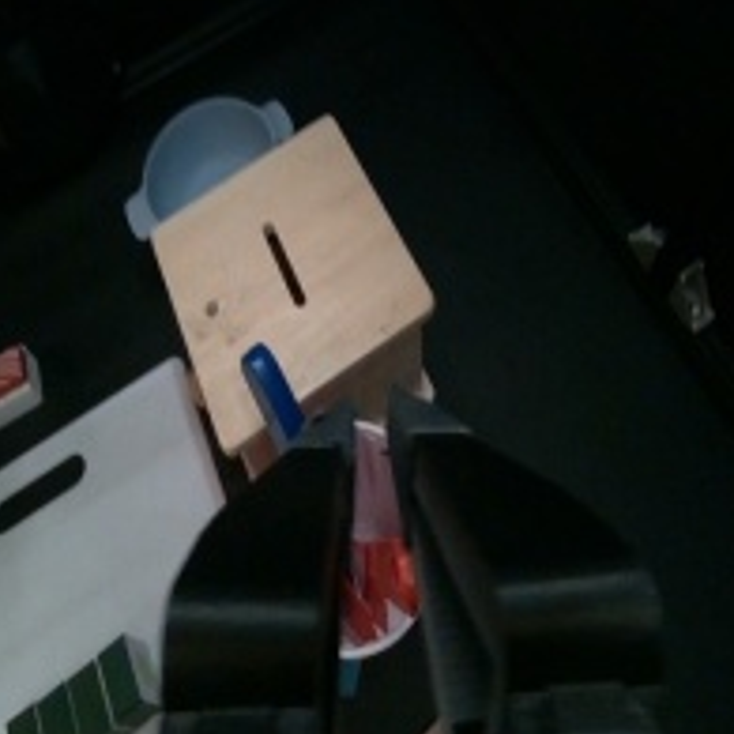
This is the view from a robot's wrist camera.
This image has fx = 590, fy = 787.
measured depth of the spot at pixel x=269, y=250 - 36.9 centimeters
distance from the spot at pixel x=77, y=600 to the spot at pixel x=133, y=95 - 36.6 centimeters
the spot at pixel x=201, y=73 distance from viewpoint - 58.3 centimeters
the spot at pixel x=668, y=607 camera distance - 39.4 centimeters
